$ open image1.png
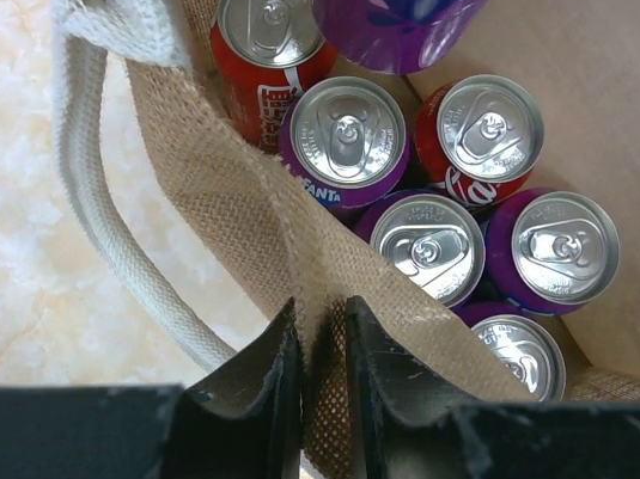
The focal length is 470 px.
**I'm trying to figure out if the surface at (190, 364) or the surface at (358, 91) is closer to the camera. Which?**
The surface at (358, 91) is nearer.

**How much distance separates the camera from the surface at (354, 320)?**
Roughly 12.0 centimetres.

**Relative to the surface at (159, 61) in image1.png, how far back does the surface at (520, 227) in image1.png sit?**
Around 9.2 centimetres deeper.

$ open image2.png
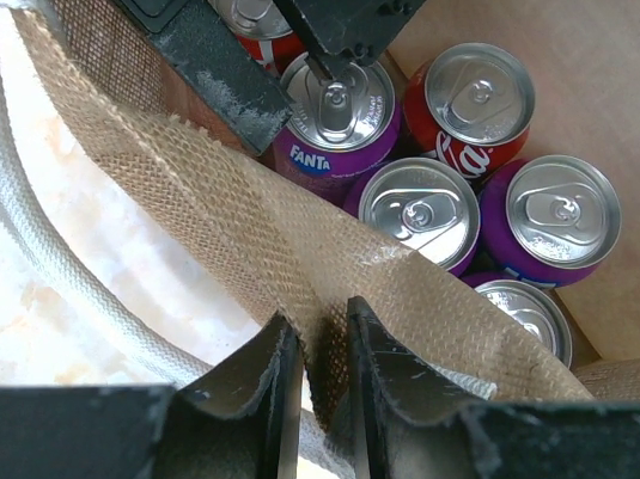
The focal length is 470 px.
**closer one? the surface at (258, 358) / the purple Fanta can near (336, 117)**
Should be the surface at (258, 358).

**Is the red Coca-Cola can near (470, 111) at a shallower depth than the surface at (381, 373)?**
no

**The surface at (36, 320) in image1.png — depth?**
Approximately 30.4 centimetres.

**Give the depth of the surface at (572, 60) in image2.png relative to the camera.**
Its depth is about 22.5 centimetres.

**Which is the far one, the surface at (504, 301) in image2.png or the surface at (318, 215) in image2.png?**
the surface at (504, 301) in image2.png

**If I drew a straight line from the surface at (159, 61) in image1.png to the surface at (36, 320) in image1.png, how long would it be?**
Straight line: 24.9 centimetres.

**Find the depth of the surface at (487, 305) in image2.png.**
I'd say 16.3 centimetres.

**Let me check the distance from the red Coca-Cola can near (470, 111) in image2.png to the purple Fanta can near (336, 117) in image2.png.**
Roughly 6.3 centimetres in a straight line.

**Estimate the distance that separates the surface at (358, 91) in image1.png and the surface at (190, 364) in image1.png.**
My estimate is 20.3 centimetres.

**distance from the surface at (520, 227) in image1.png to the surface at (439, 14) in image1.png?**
11.6 centimetres

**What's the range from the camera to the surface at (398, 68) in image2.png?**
Somewhere near 34.0 centimetres.

